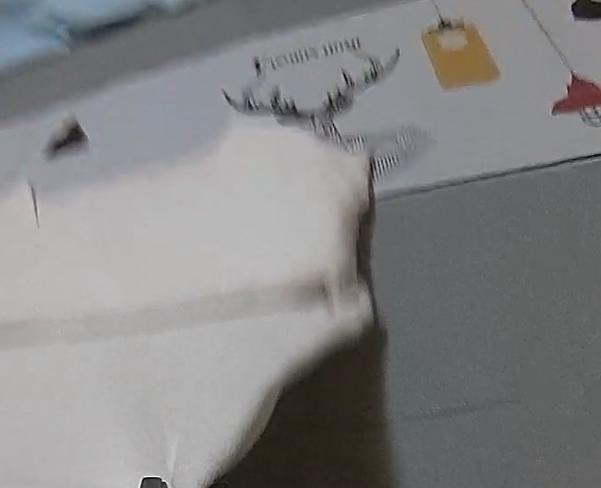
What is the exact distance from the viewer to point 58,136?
2.527 feet

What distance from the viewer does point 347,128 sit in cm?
61.6

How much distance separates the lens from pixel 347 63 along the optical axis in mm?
688

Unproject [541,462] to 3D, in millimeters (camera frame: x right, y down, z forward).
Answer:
(144, 121, 361)

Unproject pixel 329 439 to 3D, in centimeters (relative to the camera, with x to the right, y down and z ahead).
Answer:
(2.0, 12.0, 40.9)

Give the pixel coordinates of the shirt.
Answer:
(57, 387)

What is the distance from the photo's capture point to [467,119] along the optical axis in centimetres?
57.8

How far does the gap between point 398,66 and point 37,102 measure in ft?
1.599

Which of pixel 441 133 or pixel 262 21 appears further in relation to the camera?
pixel 262 21

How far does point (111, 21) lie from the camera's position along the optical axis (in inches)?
36.33

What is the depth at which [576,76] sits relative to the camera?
1.899 ft

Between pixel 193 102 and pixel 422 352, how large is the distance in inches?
16.34

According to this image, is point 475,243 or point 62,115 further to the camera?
point 62,115

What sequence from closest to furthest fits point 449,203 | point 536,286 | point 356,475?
point 356,475 < point 536,286 < point 449,203

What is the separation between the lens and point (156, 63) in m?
0.816

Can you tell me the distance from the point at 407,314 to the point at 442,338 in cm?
3.1

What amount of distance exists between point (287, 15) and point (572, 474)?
62.7 cm

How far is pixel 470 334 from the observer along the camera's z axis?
43.3cm
